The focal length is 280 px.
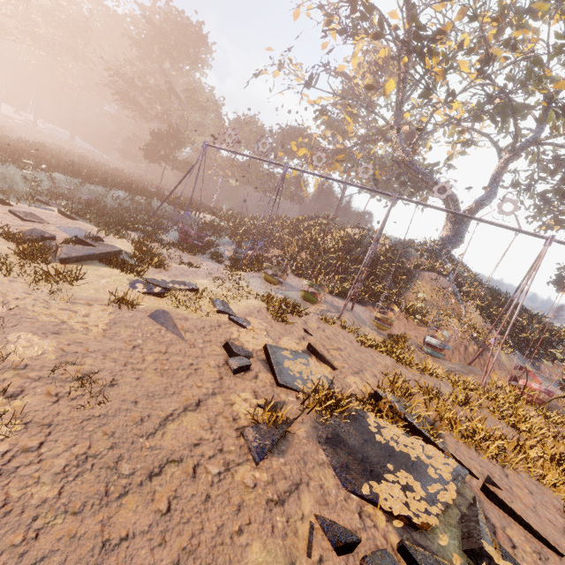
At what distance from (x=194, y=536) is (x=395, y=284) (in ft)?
61.4

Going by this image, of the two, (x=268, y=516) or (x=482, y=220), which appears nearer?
(x=268, y=516)

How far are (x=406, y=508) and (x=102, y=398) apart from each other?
4621mm

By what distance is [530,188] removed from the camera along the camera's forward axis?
30547 millimetres

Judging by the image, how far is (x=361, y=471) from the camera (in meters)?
4.64

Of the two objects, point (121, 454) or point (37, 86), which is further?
point (37, 86)

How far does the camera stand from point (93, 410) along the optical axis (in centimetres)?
373

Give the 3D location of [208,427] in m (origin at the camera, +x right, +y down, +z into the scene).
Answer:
(-1.18, 2.33, 4.54)

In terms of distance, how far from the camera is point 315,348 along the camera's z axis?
336 inches

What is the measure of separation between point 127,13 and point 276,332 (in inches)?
3045

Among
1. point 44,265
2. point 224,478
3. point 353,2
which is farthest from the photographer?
point 353,2

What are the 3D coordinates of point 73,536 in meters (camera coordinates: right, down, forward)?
(-1.89, 2.29, 2.55)

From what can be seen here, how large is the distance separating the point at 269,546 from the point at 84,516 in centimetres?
198

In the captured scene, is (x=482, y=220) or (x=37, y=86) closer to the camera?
(x=482, y=220)

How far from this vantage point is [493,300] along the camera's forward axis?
21766mm

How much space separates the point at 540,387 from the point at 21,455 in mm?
14328

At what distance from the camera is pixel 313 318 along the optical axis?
1191 centimetres

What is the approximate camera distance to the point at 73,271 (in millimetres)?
8336

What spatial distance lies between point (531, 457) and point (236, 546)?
709 cm

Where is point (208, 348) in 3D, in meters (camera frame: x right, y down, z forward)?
(-1.78, 1.59, 6.82)

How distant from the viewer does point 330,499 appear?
407 centimetres

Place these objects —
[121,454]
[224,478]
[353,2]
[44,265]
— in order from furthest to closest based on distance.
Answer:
[353,2] > [44,265] > [224,478] > [121,454]

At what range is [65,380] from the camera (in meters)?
4.04
